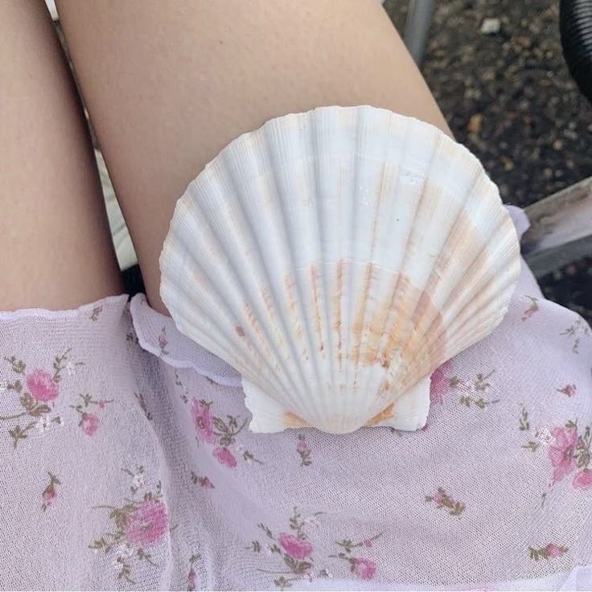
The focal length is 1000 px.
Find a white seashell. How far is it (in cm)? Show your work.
Pixel: (339, 265)
Endpoints: (167, 304), (512, 227)
Size in pixels = √((512 − 167)² + (304 − 227)²) = 353 px
Actual size ≈ 12.3 cm
Depth = focal length × actual size ÷ size in pixels = 1000 × 12.3 ÷ 353 = 34.8 cm
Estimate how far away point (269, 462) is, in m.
0.37
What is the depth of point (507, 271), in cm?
36.1
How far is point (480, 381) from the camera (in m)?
0.37
